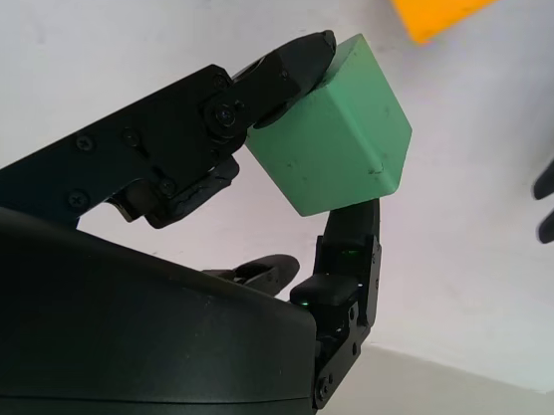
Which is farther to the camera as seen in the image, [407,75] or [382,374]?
[382,374]

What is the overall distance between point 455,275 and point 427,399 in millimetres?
402

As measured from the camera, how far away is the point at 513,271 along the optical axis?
0.54m

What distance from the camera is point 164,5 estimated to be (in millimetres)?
327

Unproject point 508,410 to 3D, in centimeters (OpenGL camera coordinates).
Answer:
(49.6, -43.6, -81.3)

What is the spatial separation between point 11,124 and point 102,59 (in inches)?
6.22

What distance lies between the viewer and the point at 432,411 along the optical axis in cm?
80.5

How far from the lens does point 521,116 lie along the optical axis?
365mm

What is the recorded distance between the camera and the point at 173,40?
0.35 m

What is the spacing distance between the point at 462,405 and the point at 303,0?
854mm

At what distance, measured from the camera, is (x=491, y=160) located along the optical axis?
405mm

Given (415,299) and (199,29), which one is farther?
(415,299)

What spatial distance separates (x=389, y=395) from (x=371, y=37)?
741mm

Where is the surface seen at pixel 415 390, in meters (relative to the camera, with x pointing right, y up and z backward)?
(0.294, -0.388, -0.810)

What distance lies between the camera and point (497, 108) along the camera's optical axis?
1.187 ft

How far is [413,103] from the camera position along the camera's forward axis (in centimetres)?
36.9

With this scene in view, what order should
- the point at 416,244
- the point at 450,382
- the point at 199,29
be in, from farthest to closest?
1. the point at 450,382
2. the point at 416,244
3. the point at 199,29

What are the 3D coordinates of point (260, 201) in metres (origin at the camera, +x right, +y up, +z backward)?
(-0.020, 0.007, -0.491)

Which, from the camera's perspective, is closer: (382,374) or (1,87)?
(1,87)

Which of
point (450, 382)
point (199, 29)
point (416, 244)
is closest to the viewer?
point (199, 29)

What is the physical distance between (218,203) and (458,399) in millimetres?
692

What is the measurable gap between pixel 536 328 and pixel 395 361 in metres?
0.27

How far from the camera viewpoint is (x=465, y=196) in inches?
17.54
